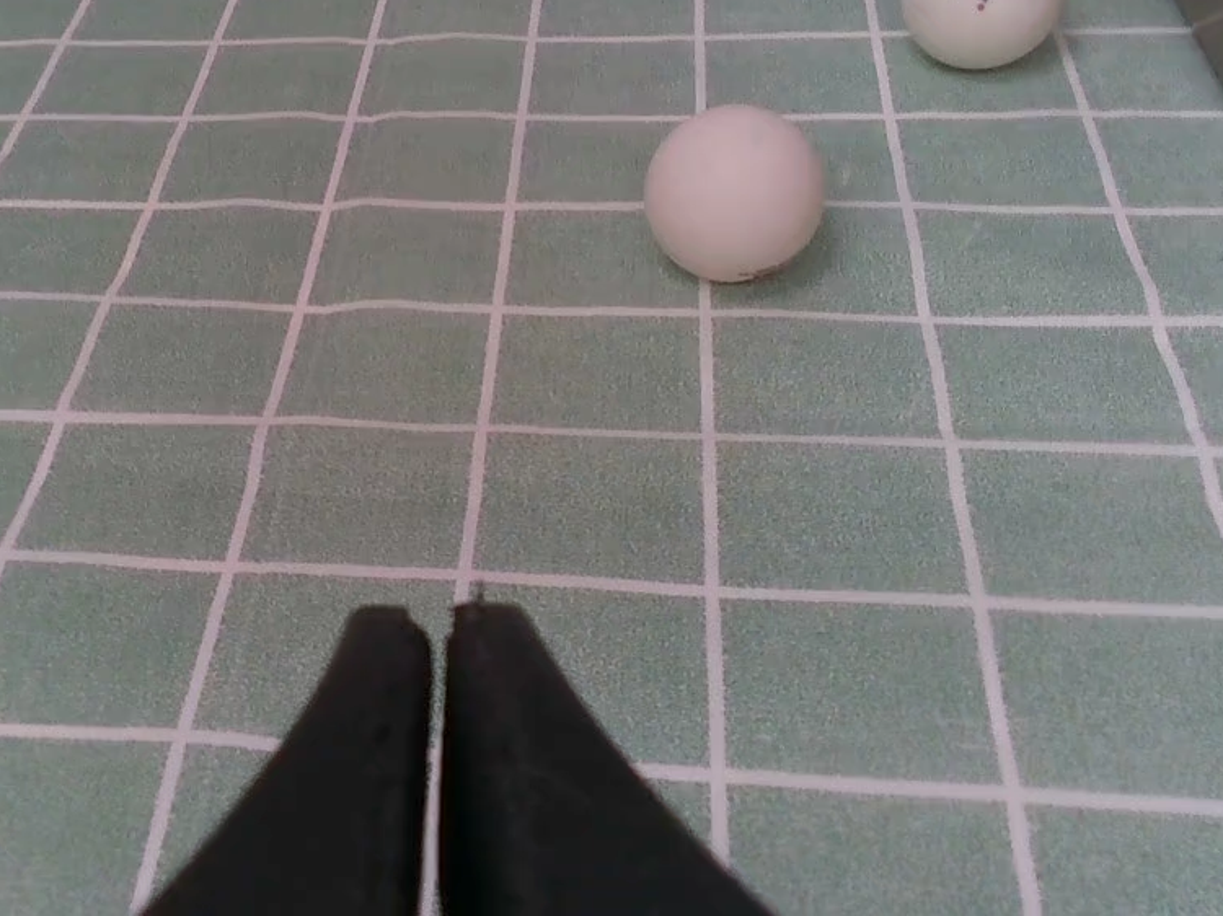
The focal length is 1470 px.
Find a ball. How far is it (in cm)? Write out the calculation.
Location: (734, 176)
Opposite edges: (653, 233), (815, 152)
Size in pixels = √((815 - 653)² + (233 - 152)²) = 181 px
Actual size ≈ 4.0 cm
Depth = focal length · actual size / size in pixels = 1470 · 4.0 / 181 = 32.5 cm
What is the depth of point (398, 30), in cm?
43.7
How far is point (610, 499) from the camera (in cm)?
30.2
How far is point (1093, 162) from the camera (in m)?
0.372
